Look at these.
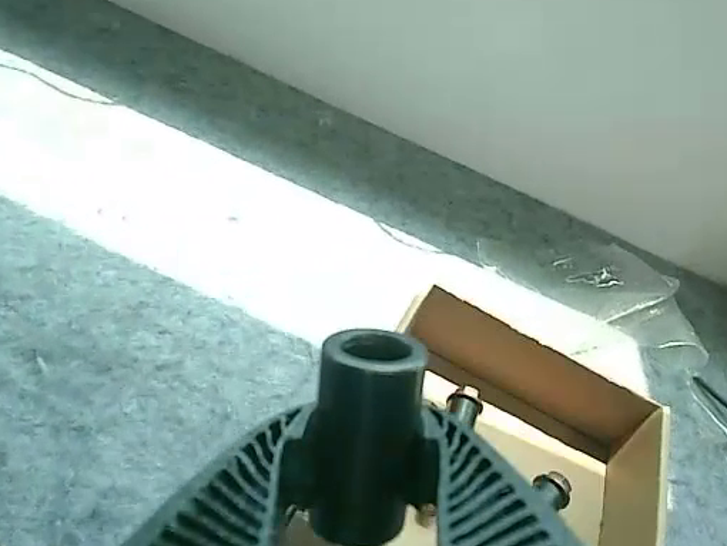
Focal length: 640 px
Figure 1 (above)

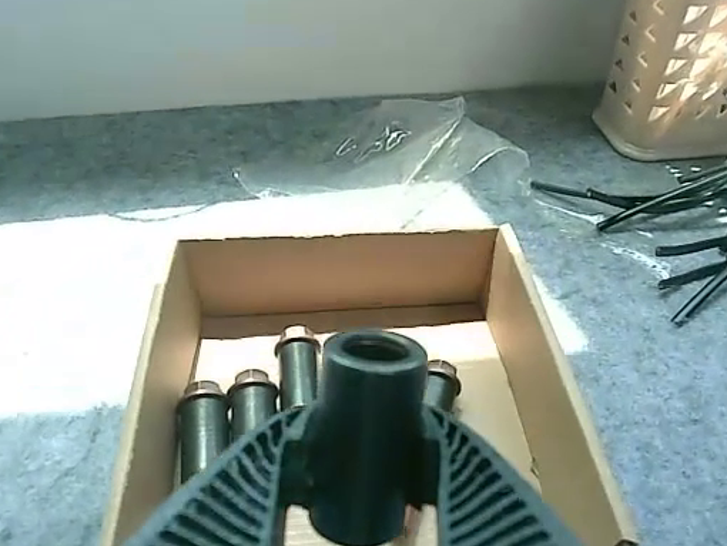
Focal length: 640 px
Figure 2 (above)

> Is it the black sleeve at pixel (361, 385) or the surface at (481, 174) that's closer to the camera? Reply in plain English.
It looks like the black sleeve at pixel (361, 385) is nearer.
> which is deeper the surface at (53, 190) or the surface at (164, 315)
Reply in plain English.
I'd go with the surface at (53, 190).
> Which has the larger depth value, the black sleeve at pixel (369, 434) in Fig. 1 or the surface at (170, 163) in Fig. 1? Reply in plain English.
The surface at (170, 163) in Fig. 1 is farther.
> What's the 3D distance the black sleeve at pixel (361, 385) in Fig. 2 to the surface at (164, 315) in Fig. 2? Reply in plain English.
Just about 161 millimetres.
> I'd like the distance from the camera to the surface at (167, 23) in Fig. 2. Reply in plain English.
Approximately 430 millimetres.
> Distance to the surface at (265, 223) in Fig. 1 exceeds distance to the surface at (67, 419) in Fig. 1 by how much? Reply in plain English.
My estimate is 123 millimetres.
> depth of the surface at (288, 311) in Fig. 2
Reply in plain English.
I'd estimate 314 millimetres.
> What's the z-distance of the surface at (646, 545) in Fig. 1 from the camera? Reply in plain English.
That's 282 millimetres.
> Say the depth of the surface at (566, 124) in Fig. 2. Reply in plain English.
The surface at (566, 124) in Fig. 2 sits about 467 millimetres away.
